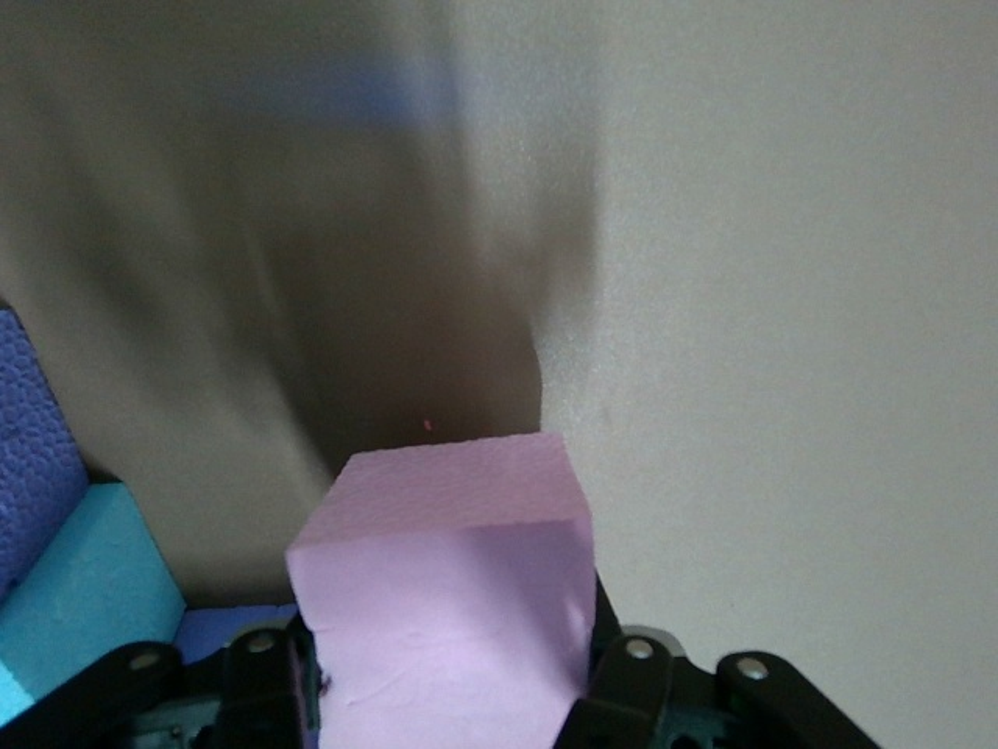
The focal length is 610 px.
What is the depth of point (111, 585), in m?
0.17
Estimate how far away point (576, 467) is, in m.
0.20
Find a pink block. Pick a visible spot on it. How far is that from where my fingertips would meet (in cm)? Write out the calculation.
Where the fingertips would meet: pixel (465, 610), depth ≈ 16.4 cm
Pink block: pixel (442, 568), depth ≈ 11.4 cm
Forward = object depth - fingertip depth = 11.4 - 16.4 = -5.0 cm
Right of the fingertips ≈ -0.1 cm
Down from the fingertips ≈ -2.7 cm
Total distance = √(forward² + right² + down²) = √((-5.0)² + (-0.1)² + (-2.7)²) = 5.7 cm
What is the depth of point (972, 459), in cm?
21.1
